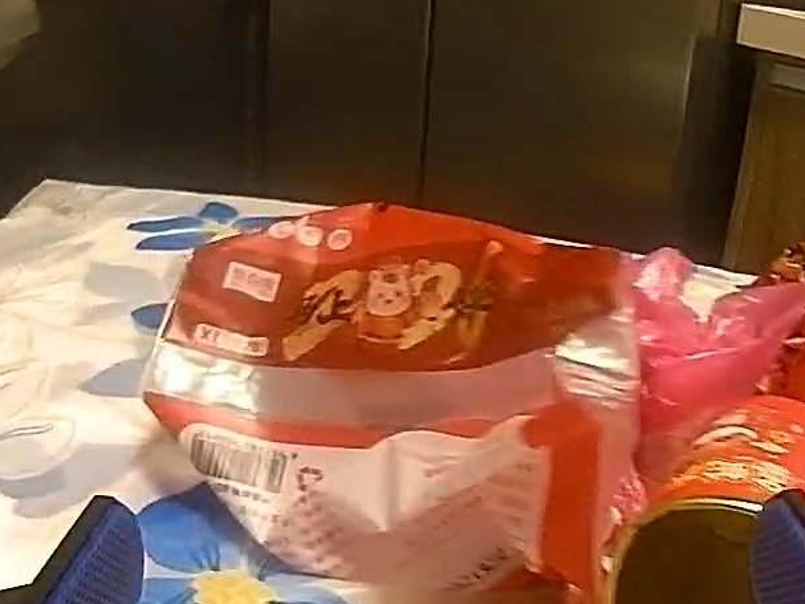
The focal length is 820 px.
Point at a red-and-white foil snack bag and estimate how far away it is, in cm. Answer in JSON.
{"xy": [401, 396], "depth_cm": 22.5}
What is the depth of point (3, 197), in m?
1.062
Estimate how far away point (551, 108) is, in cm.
93.5
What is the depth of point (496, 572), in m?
0.205
